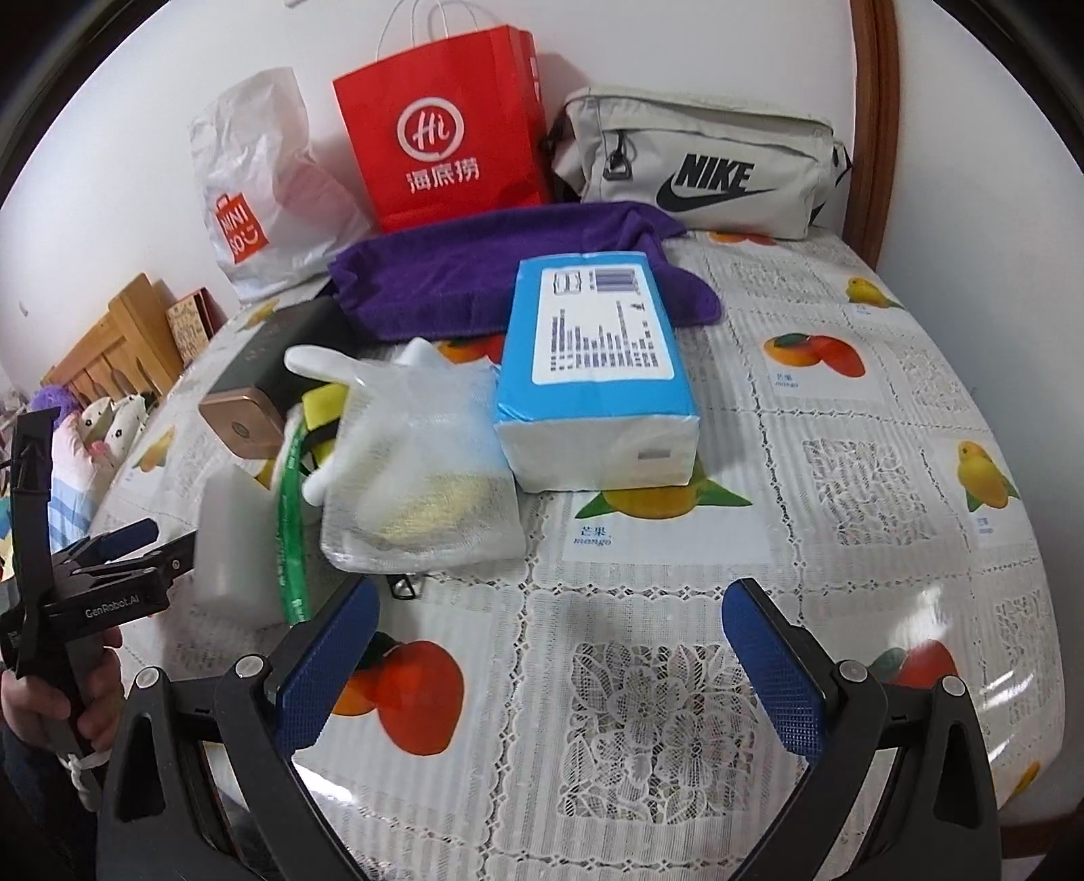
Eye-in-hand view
Query: Estimate the distance between the camera and the blue tissue pack @ (596, 408). (in cm) Return JSON.
Result: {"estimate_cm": 17.3}
Query: Give me the width of the blue tissue pack @ (596, 408), please. (in cm) Return JSON.
Result: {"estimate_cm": 8.5}
Query: How much distance lies between the red paper bag @ (446, 120) and the blue tissue pack @ (596, 408), point to point? (in cm) Return JSON.
Result: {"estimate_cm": 43.8}
